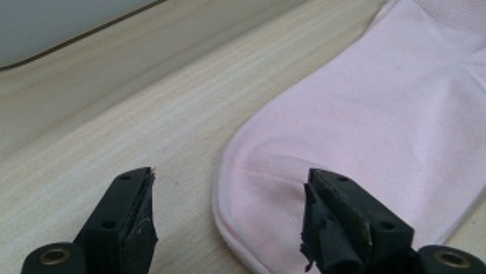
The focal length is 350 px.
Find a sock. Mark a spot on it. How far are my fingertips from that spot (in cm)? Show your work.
Where the fingertips would meet: pixel (229, 201), depth ~ 11.4 cm
Sock: pixel (410, 117), depth ~ 14.5 cm
Forward = object depth - fingertip depth = 14.5 - 11.4 = 3.1 cm
Right of the fingertips ~ 7.8 cm
Down from the fingertips ~ -3.3 cm
Straight-line distance = sqrt(forward**2 + right**2 + down**2) = sqrt(3.1**2 + 7.8**2 + (-3.3)**2) = 9.0 cm
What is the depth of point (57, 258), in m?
0.068
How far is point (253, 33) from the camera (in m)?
0.172
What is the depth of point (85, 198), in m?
0.126
